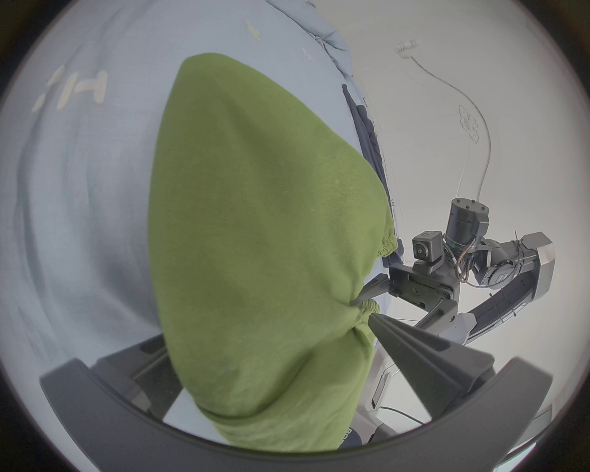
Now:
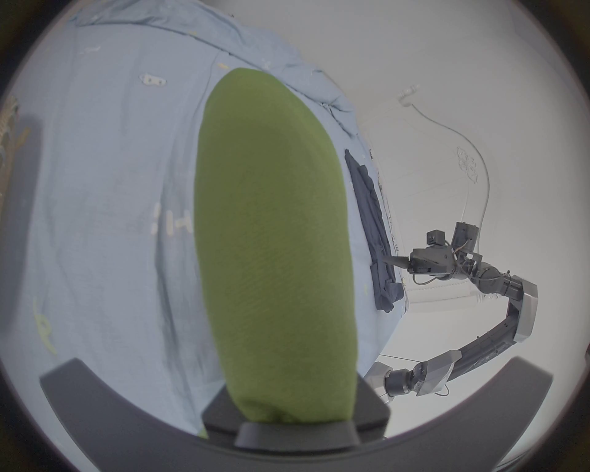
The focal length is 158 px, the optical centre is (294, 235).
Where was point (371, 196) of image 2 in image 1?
[370, 140]
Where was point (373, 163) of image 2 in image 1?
[367, 112]
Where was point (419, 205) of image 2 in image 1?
[417, 158]
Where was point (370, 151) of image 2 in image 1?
[364, 99]
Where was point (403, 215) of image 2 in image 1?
[399, 168]
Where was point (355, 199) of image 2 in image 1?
[357, 136]
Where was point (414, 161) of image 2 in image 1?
[413, 113]
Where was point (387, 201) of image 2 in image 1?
[382, 153]
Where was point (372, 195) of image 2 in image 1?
[372, 139]
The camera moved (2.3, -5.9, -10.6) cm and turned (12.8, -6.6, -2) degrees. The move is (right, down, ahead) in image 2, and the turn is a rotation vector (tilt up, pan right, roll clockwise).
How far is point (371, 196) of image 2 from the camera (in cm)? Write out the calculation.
Same point in image 1: (370, 140)
Lens distortion: too large to triangulate
Depth by eye ≈ 64.7 cm
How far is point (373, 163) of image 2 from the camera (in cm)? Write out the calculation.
Same point in image 1: (367, 112)
Lens distortion: too large to triangulate
Depth by eye ≈ 93.3 cm
